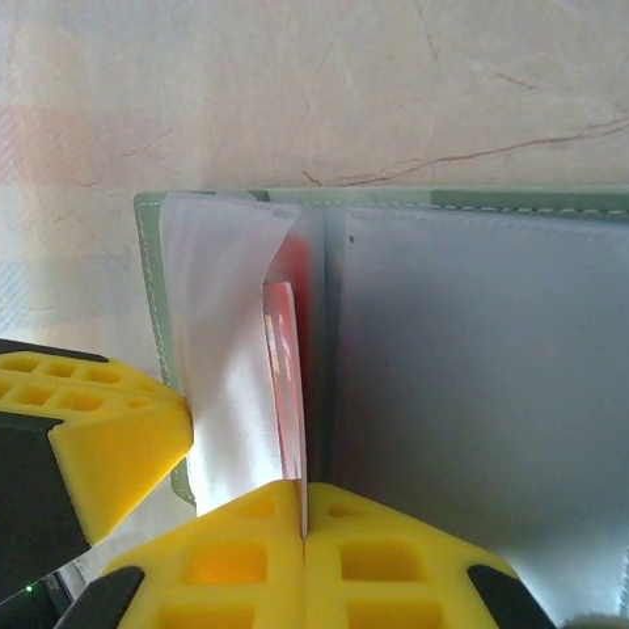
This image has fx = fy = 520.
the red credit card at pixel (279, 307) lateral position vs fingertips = Left: 0.2 inches
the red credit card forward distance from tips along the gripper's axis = 1.3 inches
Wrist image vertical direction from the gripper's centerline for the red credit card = Up
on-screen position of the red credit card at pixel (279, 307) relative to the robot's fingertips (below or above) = Above
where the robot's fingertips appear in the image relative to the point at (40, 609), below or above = Above
